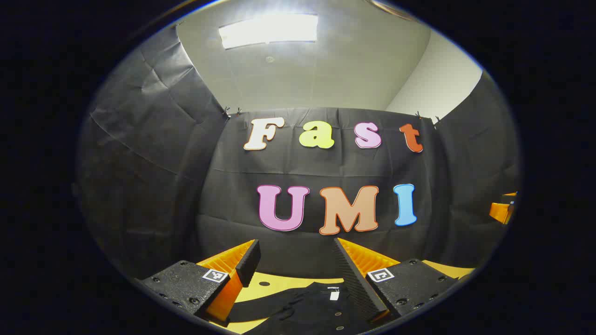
Of the two, the point at <280, 94> and the point at <411, 134>, the farther is the point at <280, 94>.
Behind the point at <406, 172>, at a greater camera distance, sits the point at <355, 98>, by 142.0 centimeters.
From the lens, the point at <331, 82> is about 187.5 centimeters away.
The estimated depth of the point at <192, 182> from the camera is 72.5 centimeters.
The point at <280, 94> and the point at <331, 82> are 86.2 centimeters apart.
